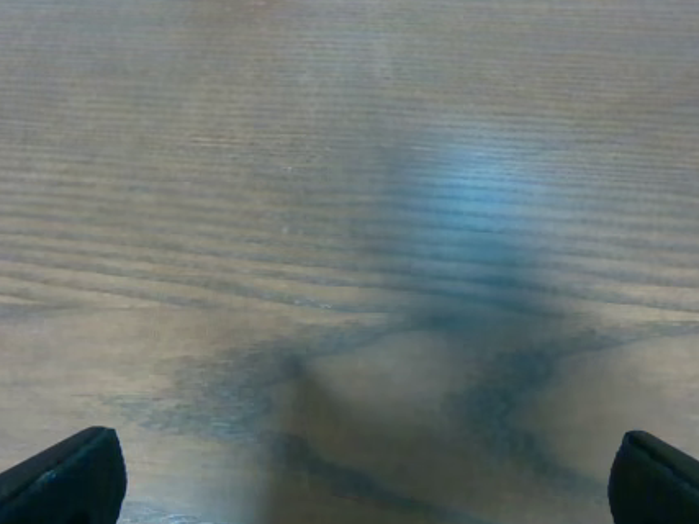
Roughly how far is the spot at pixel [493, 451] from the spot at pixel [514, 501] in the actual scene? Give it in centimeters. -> 1.7 cm.
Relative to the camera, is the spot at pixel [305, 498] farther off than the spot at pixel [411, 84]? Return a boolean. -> False
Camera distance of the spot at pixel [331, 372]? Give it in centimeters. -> 19.5 cm.
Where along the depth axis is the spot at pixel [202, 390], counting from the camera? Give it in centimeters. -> 19.4 cm.
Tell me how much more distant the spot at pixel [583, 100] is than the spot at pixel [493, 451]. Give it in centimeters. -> 6.4 cm.
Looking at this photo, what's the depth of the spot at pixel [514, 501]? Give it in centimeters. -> 17.3 cm.
